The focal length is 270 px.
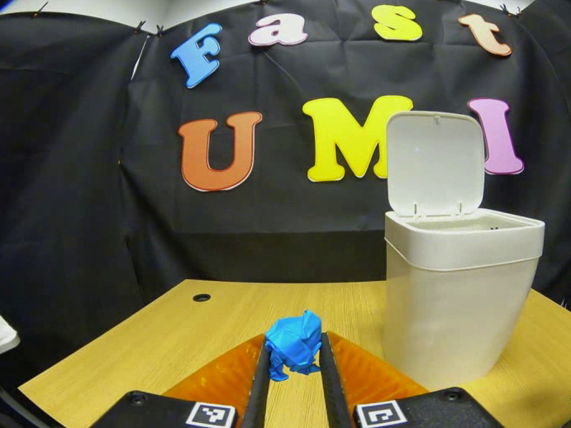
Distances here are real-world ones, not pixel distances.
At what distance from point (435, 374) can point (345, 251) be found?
50.9cm

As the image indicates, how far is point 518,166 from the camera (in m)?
0.56

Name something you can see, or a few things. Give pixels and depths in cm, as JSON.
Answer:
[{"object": "white bin", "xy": [457, 297], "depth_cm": 22.4}, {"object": "wooden desk", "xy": [169, 338], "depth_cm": 44.3}, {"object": "blue crumpled paper", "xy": [294, 343], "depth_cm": 12.2}]

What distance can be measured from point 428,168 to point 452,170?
4.5cm

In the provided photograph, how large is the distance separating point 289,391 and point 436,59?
1061 mm

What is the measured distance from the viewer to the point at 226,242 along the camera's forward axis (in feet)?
2.65

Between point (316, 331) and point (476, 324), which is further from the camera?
point (476, 324)

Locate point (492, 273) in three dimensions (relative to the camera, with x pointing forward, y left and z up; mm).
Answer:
(210, -217, -67)

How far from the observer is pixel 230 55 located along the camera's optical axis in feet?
2.53

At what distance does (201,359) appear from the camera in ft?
1.25

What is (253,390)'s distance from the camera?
0.08 meters

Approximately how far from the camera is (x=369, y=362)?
3.98 inches

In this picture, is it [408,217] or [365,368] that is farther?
[408,217]

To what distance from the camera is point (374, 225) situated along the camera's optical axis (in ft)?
2.33

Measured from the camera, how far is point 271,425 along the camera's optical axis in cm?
23.2

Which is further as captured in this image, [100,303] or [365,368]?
[100,303]

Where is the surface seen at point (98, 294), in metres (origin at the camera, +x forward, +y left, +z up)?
(0.684, 0.630, -0.291)

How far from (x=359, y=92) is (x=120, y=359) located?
96.3 centimetres
